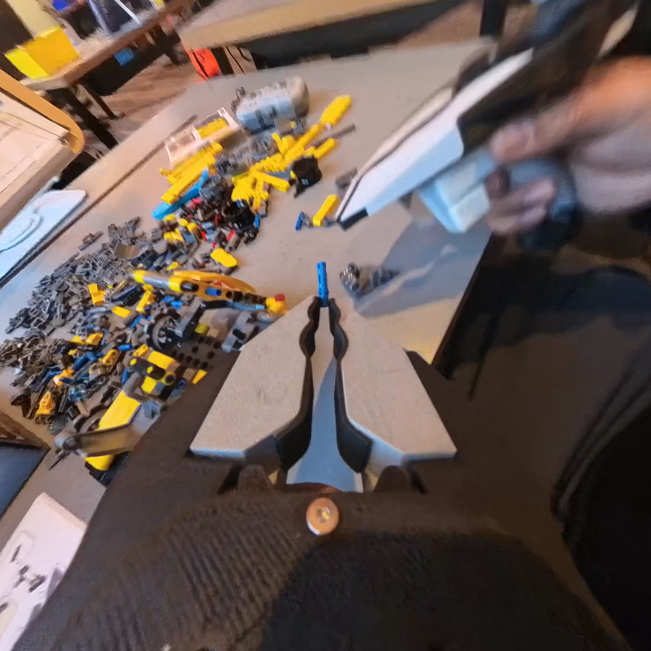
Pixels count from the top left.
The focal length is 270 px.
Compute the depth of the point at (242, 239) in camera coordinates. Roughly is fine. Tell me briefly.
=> Along the camera's viewing axis, the point at (242, 239) is 30 cm out.
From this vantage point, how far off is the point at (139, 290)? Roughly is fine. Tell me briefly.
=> The camera sees the point at (139, 290) at a depth of 29 cm.
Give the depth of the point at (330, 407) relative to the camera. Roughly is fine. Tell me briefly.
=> The depth of the point at (330, 407) is 18 cm.
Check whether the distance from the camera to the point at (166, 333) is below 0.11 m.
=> No
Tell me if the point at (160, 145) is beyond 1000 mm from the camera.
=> No
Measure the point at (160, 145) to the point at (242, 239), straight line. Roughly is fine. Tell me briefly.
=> A string stretched from the point at (160, 145) to the point at (242, 239) would measure 40 cm.
